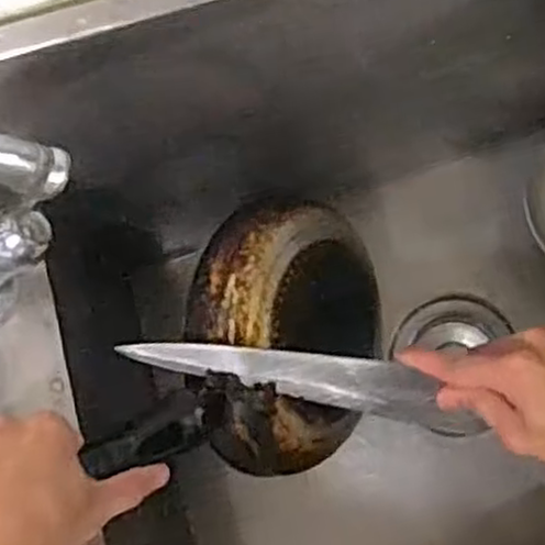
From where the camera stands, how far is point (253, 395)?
0.525 metres

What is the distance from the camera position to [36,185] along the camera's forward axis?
11.11 inches

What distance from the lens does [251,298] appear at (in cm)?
52.5

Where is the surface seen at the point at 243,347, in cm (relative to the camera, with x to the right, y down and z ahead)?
(-1.5, 4.5, 51.5)

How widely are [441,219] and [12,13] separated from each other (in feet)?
1.407

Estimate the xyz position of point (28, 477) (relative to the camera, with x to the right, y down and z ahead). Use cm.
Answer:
(-10.7, 9.0, 40.1)

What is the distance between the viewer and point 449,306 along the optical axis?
2.217 feet

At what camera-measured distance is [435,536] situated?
25.79 inches

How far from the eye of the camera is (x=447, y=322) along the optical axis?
2.302 ft

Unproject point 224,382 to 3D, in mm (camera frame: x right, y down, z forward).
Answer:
(-26, 66, 515)

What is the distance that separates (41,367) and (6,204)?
0.343 ft

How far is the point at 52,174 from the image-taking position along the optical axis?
11.14 inches

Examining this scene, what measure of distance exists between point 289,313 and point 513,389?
20.3cm

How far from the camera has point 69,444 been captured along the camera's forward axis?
17.44 inches

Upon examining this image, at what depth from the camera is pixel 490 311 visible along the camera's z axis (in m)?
0.675
